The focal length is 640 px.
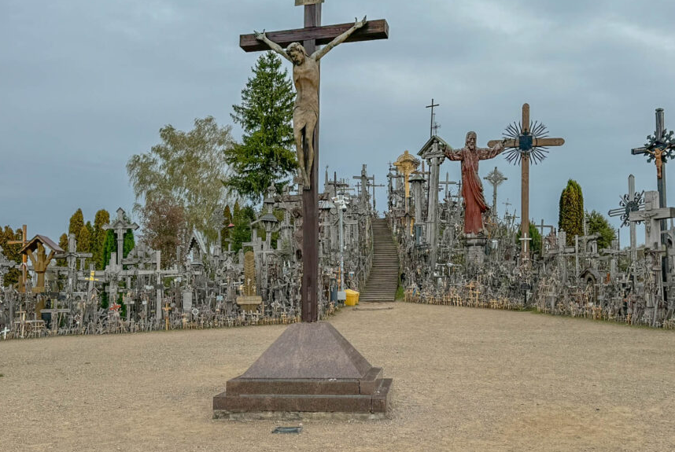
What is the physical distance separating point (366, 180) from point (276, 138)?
7.17 meters

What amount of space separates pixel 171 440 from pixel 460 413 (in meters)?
3.12

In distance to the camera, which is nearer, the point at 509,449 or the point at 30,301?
the point at 509,449

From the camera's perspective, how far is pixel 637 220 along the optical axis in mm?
18118

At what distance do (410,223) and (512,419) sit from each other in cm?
3001

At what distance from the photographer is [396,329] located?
16.3m

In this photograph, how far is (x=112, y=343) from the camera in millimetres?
15347

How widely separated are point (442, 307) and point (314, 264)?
15.0 meters

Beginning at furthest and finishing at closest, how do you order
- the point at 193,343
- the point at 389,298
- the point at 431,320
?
the point at 389,298 > the point at 431,320 > the point at 193,343

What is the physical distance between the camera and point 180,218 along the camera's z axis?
116ft

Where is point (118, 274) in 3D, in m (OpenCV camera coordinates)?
(-6.73, 1.50, 19.47)

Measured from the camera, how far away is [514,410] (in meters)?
7.18

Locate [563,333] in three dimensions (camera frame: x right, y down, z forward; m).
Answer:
(5.34, 2.54, 15.13)

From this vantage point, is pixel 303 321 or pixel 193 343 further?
pixel 193 343

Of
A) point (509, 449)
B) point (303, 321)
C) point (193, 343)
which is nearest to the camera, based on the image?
point (509, 449)

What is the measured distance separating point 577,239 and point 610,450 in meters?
18.3

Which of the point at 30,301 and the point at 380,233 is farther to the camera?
the point at 380,233

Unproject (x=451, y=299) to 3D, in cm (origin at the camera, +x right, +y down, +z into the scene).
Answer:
(416, 269, 2321)

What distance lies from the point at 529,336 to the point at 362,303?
10.7m

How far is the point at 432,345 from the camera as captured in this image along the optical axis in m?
13.3

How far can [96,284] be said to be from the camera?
19492 millimetres

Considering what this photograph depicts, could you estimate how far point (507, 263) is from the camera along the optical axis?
79.7 ft

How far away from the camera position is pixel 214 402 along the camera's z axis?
710cm
